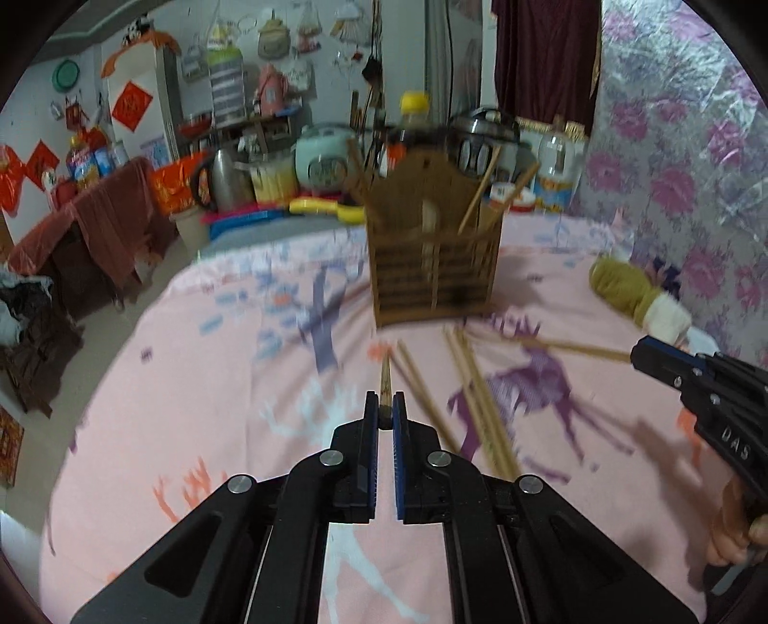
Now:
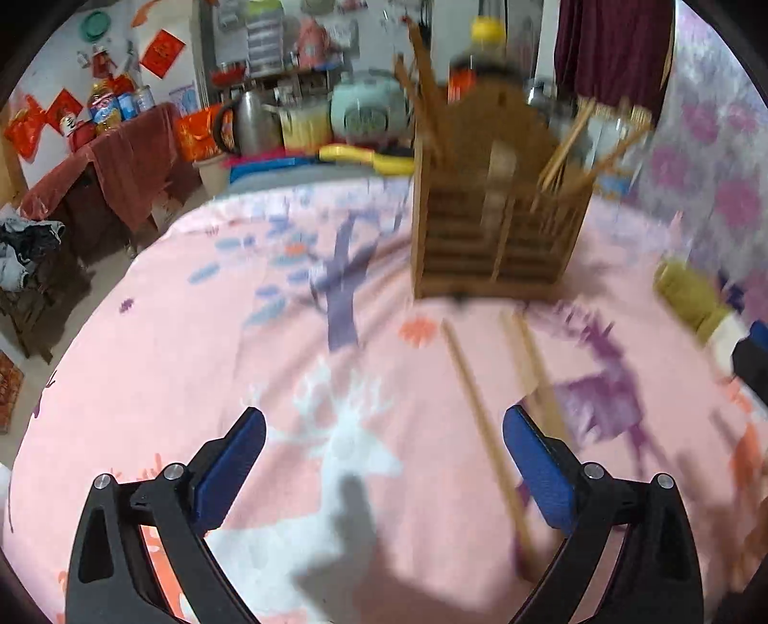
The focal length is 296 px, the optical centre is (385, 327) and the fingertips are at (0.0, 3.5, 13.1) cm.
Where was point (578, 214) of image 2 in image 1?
[493, 246]
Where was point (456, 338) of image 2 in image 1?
[408, 353]
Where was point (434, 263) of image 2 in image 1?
[387, 301]
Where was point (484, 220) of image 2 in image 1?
[423, 263]
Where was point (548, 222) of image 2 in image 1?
[472, 257]
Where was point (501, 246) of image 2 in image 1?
[435, 282]
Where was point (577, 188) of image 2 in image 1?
[490, 226]
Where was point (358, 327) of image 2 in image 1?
[337, 353]
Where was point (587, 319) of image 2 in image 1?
[518, 324]
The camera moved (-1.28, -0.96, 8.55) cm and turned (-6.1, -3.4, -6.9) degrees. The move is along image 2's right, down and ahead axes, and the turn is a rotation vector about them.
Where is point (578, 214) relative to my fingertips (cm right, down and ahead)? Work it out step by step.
Match in image 1: (493, 246)
Lens distortion: too large to triangulate
Estimated depth ~ 19.5 cm
Right of the camera ~ 16.0 cm
Down from the camera ~ -9.4 cm
Offset = (right, down, depth) - fingertips = (16.0, -9.4, 19.5) - (0.0, 3.5, 13.1) = (16.0, -12.9, 6.4) cm
Would closing now pinch that exact spot? no
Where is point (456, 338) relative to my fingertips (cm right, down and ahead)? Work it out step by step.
Match in image 1: (408, 353)
Lens distortion: small
With the camera's turn undone = (408, 353) rotated by (6.1, 3.4, 6.9) degrees = (424, 325)
Shift in x = 424 - 456 = -32 px
Pixels from centre = 424 - 385 = 39 px
Depth = (focal length * move right - pixels from centre * move ahead) / shift = (296 * (-1.28) - 39 * 8.55) / (-32) = (-378.88 - 333.45) / (-32) = -712.33 / (-32) = 22.3 cm
Right of the camera = (x - centre x) * depth / focal length = (456 - 385) * 22.3 / 296 = 5.3 cm
Down from the camera = (y - centre y) * depth / focal length = (338 - 327) * 22.3 / 296 = 0.8 cm
Offset = (right, down, depth) - fingertips = (5.3, 0.8, 22.3) - (0.0, 3.5, 13.1) = (5.3, -2.7, 9.2) cm
Would closing now pinch that exact spot? no
